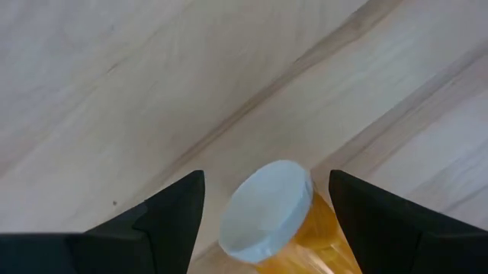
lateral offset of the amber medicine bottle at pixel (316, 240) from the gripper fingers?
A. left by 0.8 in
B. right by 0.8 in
B
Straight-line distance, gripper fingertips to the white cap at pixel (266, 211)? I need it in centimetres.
1.4 cm
